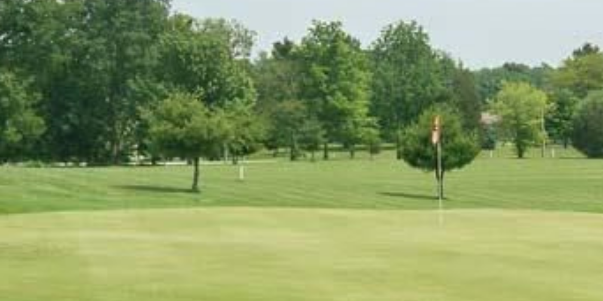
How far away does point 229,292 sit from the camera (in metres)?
19.9

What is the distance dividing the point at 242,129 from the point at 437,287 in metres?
40.7

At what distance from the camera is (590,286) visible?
20.7 m

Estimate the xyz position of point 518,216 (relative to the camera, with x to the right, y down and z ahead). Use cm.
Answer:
(909, 279, 4305)

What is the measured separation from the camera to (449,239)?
3171 cm

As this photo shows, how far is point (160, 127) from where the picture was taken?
5821cm

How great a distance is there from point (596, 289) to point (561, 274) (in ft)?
7.65

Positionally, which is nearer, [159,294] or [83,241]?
[159,294]

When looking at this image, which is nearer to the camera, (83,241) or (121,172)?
(83,241)

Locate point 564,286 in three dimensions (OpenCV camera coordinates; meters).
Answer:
(5.29, 2.75, 20.61)

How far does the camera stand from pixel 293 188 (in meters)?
62.0

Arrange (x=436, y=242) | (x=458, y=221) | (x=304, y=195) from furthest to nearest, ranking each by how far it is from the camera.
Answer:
(x=304, y=195)
(x=458, y=221)
(x=436, y=242)

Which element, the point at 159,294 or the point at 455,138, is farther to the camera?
the point at 455,138

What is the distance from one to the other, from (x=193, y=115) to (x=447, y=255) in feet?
109

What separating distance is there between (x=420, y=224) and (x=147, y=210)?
11.3 m

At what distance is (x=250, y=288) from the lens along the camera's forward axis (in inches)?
798

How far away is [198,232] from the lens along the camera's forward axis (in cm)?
3265

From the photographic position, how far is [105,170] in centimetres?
6979

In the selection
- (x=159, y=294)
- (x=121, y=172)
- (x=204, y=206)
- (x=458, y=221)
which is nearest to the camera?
(x=159, y=294)

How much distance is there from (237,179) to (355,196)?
12.3 meters

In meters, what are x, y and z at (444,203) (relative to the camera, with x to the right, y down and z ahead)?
(7.95, 2.93, 57.39)

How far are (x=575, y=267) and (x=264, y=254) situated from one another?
767 centimetres

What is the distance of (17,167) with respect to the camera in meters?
71.9
